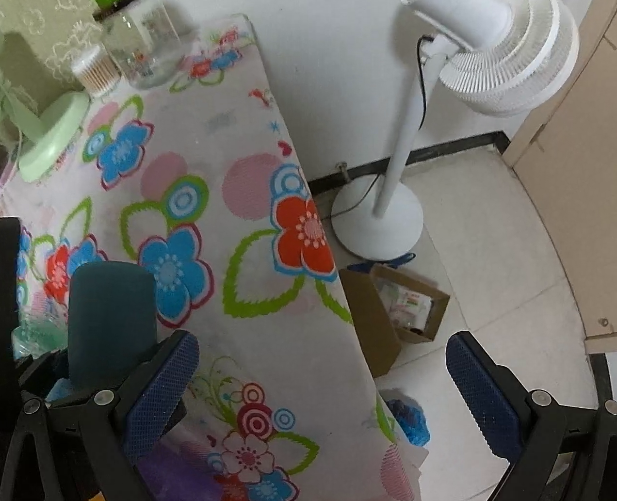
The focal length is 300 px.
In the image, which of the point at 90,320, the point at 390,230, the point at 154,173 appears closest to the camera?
the point at 90,320

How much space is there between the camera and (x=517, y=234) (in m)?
0.934

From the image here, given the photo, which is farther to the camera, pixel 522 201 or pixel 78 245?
pixel 522 201

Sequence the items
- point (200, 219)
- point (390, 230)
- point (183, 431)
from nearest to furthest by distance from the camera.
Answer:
point (183, 431)
point (200, 219)
point (390, 230)

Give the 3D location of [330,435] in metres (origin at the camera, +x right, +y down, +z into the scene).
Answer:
(0.014, 0.131, 0.183)

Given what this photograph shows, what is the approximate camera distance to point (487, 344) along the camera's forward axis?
0.836 metres

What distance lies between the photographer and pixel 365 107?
69.6 centimetres

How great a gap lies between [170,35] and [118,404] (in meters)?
0.397

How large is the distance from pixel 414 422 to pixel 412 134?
77.5 centimetres

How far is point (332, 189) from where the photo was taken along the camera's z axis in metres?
1.042

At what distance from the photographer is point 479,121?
89.0 centimetres

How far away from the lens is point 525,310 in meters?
0.848

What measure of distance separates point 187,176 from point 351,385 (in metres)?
0.229

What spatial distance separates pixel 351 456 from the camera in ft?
0.577

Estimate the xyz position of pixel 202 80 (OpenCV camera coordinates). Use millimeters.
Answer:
(-131, -207, 307)

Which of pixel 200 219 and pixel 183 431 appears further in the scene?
pixel 200 219

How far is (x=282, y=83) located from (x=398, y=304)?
668 millimetres

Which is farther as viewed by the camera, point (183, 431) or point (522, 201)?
point (522, 201)

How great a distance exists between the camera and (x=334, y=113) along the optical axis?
69.2cm

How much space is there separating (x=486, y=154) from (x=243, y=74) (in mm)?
1122

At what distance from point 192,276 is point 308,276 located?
95 mm

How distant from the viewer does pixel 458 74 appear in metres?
0.385

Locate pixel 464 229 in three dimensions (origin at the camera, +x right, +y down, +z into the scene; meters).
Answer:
(0.557, -0.076, 0.966)
